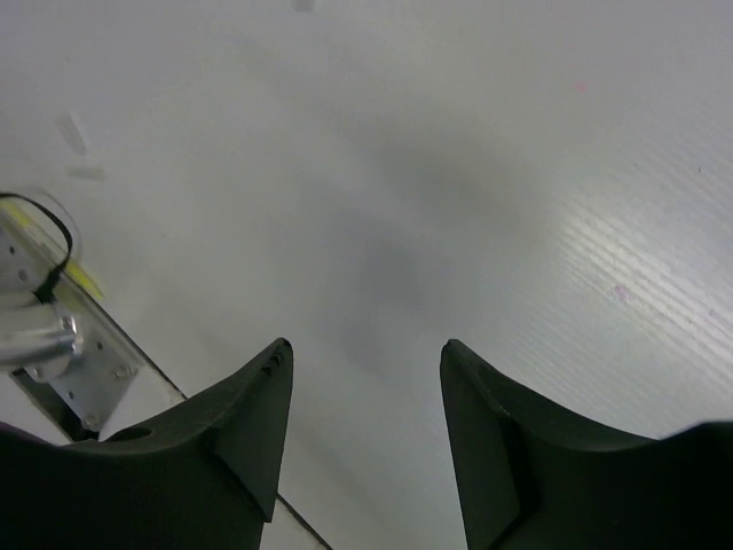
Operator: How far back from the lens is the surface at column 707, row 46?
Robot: Roughly 21.3 centimetres
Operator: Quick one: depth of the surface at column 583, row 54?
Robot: Roughly 23.1 centimetres
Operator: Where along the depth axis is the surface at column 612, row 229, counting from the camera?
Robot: Roughly 23.7 centimetres
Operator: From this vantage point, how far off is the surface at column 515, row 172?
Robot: Roughly 24.9 centimetres
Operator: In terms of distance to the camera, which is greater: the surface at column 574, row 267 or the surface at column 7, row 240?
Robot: The surface at column 7, row 240
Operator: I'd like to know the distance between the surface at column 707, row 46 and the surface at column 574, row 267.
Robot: Roughly 12.0 centimetres
